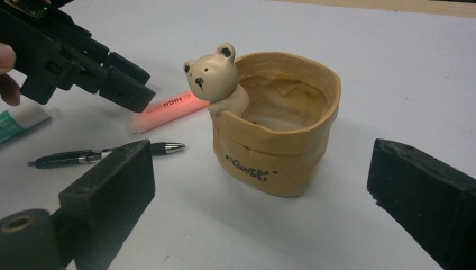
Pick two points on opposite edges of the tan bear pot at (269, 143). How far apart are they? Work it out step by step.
Real size ≈ 9.1 cm
Edge pixels: (246, 182), (301, 58)
Size in the image = √((301 − 246)² + (182 − 58)²) = 136 px
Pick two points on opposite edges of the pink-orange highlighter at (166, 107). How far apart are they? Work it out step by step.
Real size ≈ 2.1 cm
Edge pixels: (163, 100), (171, 120)
Size in the image = √((171 − 163)² + (120 − 100)²) = 22 px
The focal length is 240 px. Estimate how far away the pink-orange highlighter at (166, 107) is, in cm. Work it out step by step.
Distance = focal length × real size ÷ size in the image = 240 × 2.1 ÷ 22 = 22.9 cm
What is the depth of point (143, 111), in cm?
23.5
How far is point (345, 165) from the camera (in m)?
0.186
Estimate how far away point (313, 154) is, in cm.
14.1
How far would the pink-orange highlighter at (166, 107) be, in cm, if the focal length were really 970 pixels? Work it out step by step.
Distance = focal length × real size ÷ size in the image = 970 × 2.1 ÷ 22 = 92.6 cm
